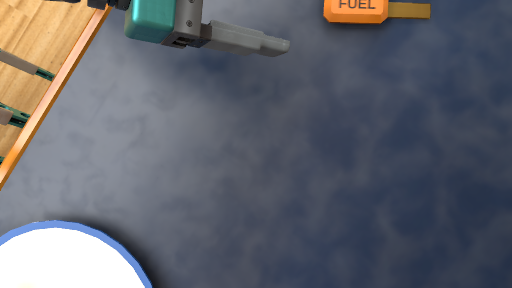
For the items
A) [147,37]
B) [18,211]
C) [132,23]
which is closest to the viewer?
[132,23]

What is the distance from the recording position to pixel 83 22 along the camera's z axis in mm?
1375

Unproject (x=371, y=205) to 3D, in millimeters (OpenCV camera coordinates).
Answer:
(132, 70, 410)

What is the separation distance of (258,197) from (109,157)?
0.185 metres

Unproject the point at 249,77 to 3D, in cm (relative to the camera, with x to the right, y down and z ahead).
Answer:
(-0.8, -7.8, 41.9)

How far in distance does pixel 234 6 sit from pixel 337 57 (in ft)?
0.440

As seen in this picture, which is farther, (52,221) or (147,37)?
(52,221)

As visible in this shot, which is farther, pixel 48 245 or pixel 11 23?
pixel 11 23

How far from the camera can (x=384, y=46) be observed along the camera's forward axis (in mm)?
409

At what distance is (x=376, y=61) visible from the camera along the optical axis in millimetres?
410

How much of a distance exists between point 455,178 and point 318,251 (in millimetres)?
175

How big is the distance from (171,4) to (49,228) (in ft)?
1.013

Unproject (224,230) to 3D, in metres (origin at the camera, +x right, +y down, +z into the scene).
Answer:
(-0.037, 0.101, 0.421)

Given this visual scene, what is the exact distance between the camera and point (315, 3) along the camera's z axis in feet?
1.360

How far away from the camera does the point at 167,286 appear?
1.395 ft

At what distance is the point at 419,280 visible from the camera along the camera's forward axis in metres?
0.406

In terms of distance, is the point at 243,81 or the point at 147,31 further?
the point at 243,81

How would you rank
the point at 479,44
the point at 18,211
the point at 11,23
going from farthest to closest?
the point at 11,23 > the point at 18,211 > the point at 479,44

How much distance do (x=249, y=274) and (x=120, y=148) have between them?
21.3cm

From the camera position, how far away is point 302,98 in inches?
16.35

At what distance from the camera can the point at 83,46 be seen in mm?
432

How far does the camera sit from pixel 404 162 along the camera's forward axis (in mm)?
408

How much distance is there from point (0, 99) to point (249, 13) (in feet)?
4.554
